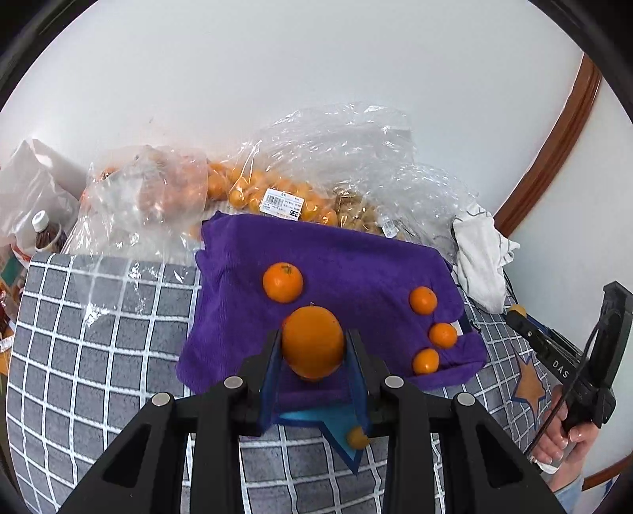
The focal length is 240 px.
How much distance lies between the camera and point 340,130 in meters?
0.34

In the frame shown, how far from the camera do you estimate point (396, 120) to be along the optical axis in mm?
347

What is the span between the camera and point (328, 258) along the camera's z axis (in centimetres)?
32.6

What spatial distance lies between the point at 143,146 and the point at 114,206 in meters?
0.09

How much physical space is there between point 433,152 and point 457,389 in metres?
0.43

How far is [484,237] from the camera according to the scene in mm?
378

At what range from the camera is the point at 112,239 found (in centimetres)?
20.2

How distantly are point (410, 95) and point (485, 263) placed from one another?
1.071 feet

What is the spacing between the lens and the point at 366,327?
0.28 metres

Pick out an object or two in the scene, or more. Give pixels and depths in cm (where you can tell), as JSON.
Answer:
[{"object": "purple towel", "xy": [348, 253], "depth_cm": 33.7}, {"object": "bottle", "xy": [48, 233]}]

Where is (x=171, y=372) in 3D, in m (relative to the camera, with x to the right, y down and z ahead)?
(-0.129, 0.090, 0.181)

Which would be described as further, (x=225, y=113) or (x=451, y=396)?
(x=225, y=113)

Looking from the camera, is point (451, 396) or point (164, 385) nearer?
point (164, 385)

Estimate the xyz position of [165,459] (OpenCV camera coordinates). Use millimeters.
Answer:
(-41, 51, 43)

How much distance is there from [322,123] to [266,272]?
248 mm

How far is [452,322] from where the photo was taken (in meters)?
0.32

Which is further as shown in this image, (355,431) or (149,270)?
(149,270)

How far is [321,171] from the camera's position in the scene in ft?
1.20
